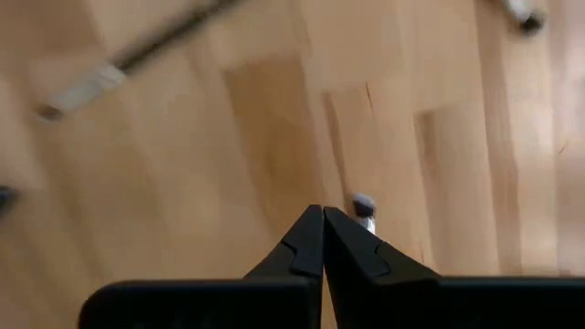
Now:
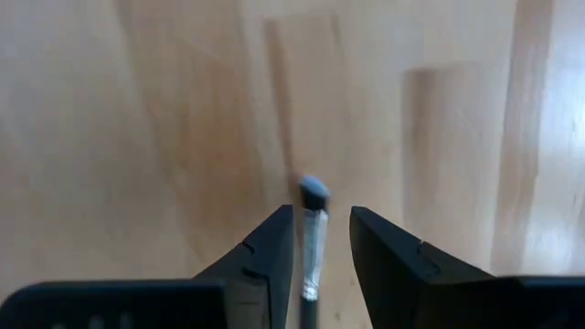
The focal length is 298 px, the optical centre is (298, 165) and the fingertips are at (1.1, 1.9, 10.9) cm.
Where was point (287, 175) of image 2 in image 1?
[343, 193]
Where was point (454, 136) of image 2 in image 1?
[454, 153]
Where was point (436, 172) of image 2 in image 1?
[445, 179]
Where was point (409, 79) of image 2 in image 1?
[419, 116]
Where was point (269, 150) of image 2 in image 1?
[330, 177]
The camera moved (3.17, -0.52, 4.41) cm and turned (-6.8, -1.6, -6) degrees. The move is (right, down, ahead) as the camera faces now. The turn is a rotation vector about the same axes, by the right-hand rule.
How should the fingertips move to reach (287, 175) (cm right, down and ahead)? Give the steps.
Match in image 1: (343, 193)
Lens distortion: small
Without the rotation = (343, 193) rotated by (6.8, 1.6, 6) degrees = (350, 163)
Parallax in x = 350 - 287 = 63 px
Pixels from centre = 350 - 298 = 52 px
Depth = (focal length * move right - pixels from centre * move ahead) / parallax = (298 * 3.17 - 52 * 4.41) / 63 = (944.66 - 229.32) / 63 = 715.34 / 63 = 11.4 cm
Right of the camera = (x - centre x) * depth / focal length = (287 - 298) * 11.4 / 298 = -0.4 cm
Down from the camera = (y - centre y) * depth / focal length = (175 - 165) * 11.4 / 298 = 0.4 cm
Offset = (right, down, depth) - fingertips = (-0.4, 0.4, 11.4) - (1.1, 1.9, 10.9) = (-1.5, -1.5, 0.5) cm
Between the fingers? maybe
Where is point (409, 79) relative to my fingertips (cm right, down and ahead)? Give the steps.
Match in image 1: (419, 116)
Lens distortion: small
Without the rotation = (419, 116) rotated by (6.8, 1.6, 6) degrees = (438, 92)
Parallax in x = 438 - 409 = 29 px
Pixels from centre = 438 - 298 = 140 px
Depth = (focal length * move right - pixels from centre * move ahead) / parallax = (298 * 3.17 - 140 * 4.41) / 29 = (944.66 - 617.4) / 29 = 327.26 / 29 = 11.3 cm
Right of the camera = (x - centre x) * depth / focal length = (409 - 298) * 11.3 / 298 = 4.2 cm
Down from the camera = (y - centre y) * depth / focal length = (79 - 165) * 11.3 / 298 = -3.3 cm
Offset = (right, down, depth) - fingertips = (4.2, -3.3, 11.3) - (1.1, 1.9, 10.9) = (3.1, -5.2, 0.4) cm
Between the fingers? no
